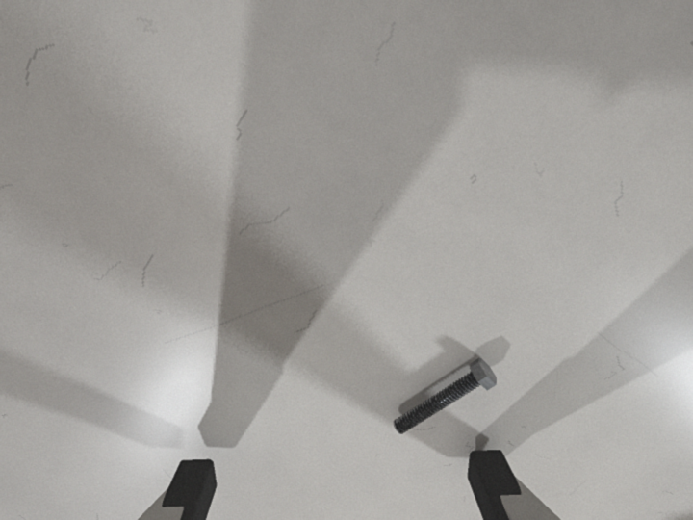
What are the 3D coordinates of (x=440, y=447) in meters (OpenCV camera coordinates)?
(0.026, 0.051, 0.110)

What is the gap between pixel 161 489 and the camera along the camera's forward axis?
12.0cm

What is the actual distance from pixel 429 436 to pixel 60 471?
108 millimetres

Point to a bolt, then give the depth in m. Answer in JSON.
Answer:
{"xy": [448, 396], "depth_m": 0.095}

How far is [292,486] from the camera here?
119mm

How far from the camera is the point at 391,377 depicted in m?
0.098

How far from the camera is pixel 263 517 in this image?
12.6 cm

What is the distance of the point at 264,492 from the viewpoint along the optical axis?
4.72 inches

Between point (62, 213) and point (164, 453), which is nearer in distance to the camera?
point (62, 213)

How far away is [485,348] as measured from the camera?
0.094 meters

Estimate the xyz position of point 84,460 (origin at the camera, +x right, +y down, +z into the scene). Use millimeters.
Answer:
(-75, 58, 115)

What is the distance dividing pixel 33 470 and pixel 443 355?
123 millimetres

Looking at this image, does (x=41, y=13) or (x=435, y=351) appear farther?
(x=435, y=351)

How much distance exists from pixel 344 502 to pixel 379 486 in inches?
0.51

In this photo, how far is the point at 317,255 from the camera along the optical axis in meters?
0.083

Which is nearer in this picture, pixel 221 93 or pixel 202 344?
pixel 221 93

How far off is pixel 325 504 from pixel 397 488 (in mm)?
23

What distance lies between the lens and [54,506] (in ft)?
0.409
